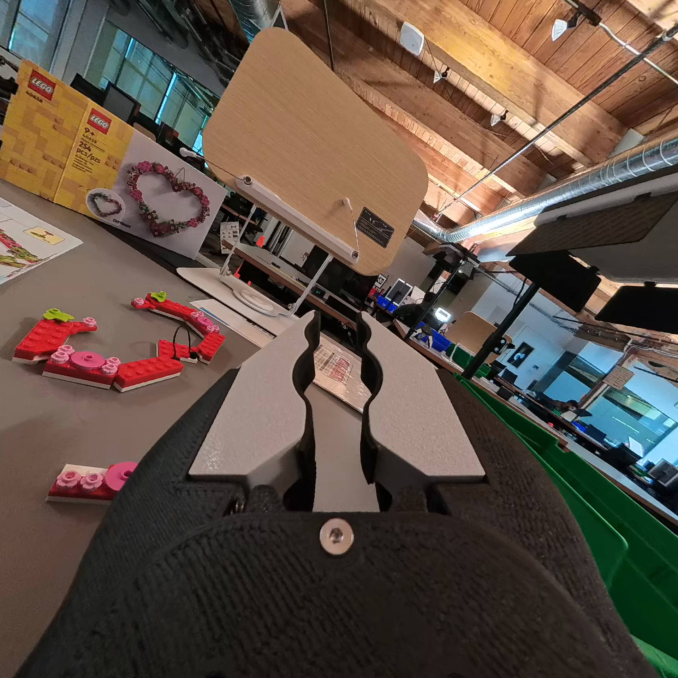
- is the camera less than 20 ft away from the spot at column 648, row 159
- yep
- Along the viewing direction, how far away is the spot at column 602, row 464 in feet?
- 7.6 ft
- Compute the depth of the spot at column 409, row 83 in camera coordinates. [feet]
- 12.5 ft
